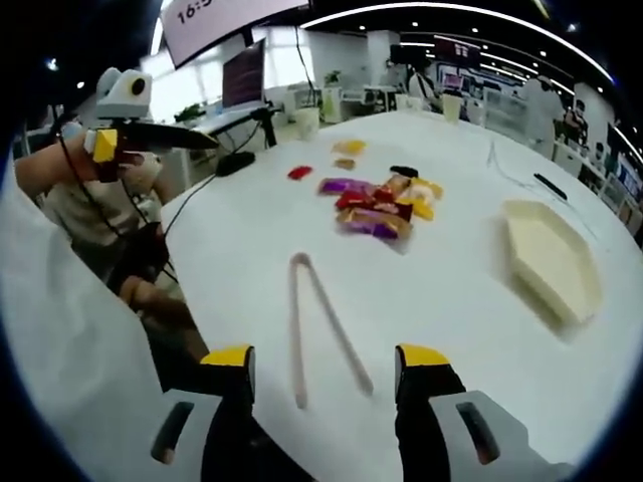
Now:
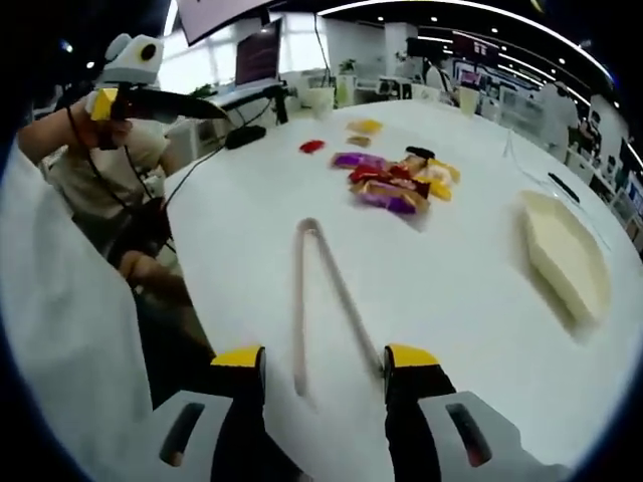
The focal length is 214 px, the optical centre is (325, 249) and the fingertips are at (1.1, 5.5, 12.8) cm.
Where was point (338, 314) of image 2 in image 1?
[331, 341]
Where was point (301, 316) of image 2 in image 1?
[299, 345]
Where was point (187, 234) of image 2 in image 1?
[188, 264]
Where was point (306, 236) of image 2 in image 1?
[299, 270]
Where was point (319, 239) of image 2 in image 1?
[311, 273]
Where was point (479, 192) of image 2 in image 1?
[462, 206]
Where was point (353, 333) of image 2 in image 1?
[346, 358]
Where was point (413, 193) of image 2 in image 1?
[395, 218]
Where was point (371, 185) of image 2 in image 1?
[355, 213]
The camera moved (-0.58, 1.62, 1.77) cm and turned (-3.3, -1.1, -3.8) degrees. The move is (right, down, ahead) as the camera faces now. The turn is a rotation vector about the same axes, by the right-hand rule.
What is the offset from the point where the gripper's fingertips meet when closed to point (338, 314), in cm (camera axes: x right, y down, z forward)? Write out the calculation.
Same point in image 1: (331, 341)
Lens distortion: too large to triangulate
Estimated depth ≈ 14.3 cm
Right of the camera ≈ 0.9 cm
Down from the camera ≈ 4.5 cm
From the fingertips = (right, down, depth) − fingertips = (0.9, 4.5, 14.3) − (1.1, 5.5, 12.8) = (-0.2, -1.0, 1.5) cm
Between the fingers? no
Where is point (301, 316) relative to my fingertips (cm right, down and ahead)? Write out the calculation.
Same point in image 1: (299, 345)
Lens distortion: too large to triangulate
Estimated depth ≈ 14.4 cm
Right of the camera ≈ -1.6 cm
Down from the camera ≈ 4.7 cm
From the fingertips = (right, down, depth) − fingertips = (-1.6, 4.7, 14.4) − (1.1, 5.5, 12.8) = (-2.7, -0.8, 1.6) cm
Between the fingers? no
